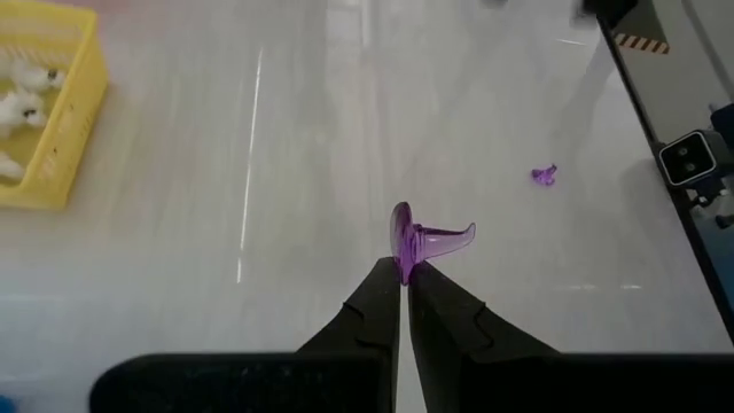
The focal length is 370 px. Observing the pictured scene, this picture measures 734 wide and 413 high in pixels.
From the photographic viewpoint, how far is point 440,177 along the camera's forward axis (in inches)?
13.40

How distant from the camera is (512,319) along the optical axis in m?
0.30

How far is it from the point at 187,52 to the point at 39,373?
10.89 inches

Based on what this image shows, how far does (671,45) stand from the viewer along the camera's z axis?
194.8 centimetres

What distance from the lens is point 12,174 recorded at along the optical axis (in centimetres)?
26.1

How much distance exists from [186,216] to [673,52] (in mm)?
2531

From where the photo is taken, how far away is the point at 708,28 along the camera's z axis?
205.7 cm

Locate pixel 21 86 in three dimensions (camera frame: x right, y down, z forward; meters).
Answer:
(-0.272, -0.096, 0.286)

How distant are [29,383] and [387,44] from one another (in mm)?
400

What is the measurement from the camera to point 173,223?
28.1 centimetres

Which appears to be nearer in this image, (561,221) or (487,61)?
(561,221)

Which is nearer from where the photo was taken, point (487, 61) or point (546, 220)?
point (546, 220)

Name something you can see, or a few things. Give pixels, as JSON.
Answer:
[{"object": "purple witch-hat trinket", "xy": [423, 242]}]

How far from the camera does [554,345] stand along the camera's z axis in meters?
0.30

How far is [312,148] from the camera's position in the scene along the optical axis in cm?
32.8

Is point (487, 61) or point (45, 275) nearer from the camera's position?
point (45, 275)

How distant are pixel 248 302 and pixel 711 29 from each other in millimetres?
2880

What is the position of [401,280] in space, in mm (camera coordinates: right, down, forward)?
(8, 18, 93)
